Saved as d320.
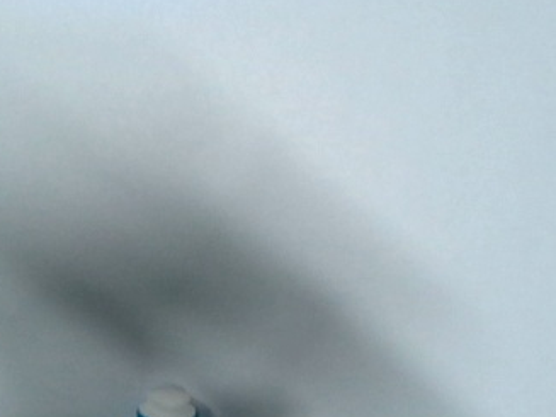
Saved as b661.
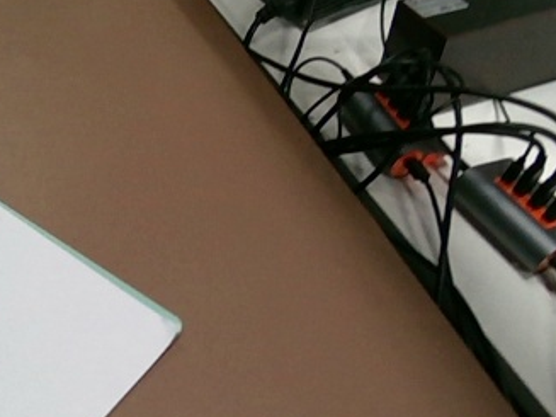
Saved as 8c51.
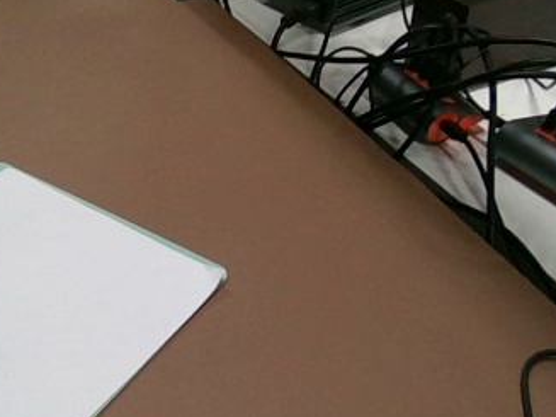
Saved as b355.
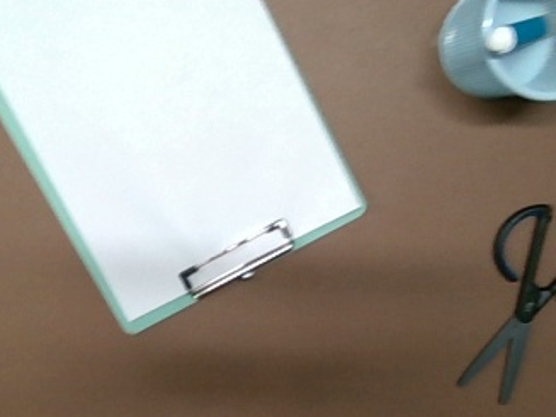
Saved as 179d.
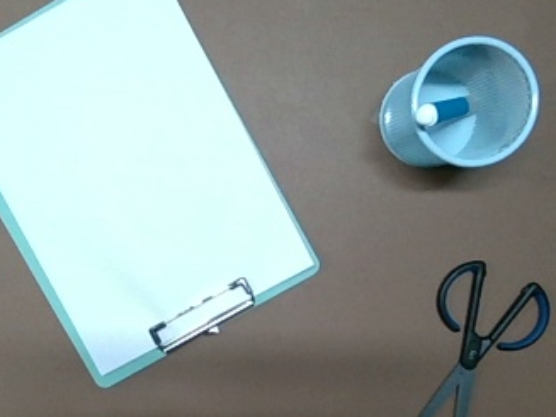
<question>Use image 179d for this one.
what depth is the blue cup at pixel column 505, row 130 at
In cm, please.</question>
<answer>roughly 52.0 centimeters</answer>
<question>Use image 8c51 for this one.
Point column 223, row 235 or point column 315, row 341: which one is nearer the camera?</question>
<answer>point column 315, row 341</answer>
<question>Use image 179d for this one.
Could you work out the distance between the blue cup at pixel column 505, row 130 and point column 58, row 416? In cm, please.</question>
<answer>roughly 43.4 centimeters</answer>
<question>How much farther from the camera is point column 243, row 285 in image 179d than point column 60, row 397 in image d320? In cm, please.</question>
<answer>39.0 centimeters</answer>
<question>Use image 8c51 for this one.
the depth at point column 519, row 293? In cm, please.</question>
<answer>roughly 43.2 centimeters</answer>
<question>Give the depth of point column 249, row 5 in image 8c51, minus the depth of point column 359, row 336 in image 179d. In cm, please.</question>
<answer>19.7 centimeters</answer>
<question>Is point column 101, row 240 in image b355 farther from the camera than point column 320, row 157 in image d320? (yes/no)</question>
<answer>yes</answer>
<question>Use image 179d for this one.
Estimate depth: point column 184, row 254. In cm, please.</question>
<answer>roughly 56.2 centimeters</answer>
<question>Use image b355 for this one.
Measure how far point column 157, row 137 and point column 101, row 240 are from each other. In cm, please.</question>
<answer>roughly 9.6 centimeters</answer>
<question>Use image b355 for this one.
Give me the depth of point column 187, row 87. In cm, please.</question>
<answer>roughly 51.8 centimeters</answer>
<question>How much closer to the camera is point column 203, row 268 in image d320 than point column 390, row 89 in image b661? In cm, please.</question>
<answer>39.3 centimeters</answer>
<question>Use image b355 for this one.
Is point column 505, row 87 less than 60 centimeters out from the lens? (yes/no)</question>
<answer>yes</answer>
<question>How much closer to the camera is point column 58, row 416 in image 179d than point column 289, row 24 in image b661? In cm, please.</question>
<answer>14.3 centimeters</answer>
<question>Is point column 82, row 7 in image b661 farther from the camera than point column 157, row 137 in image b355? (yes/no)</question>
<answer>yes</answer>
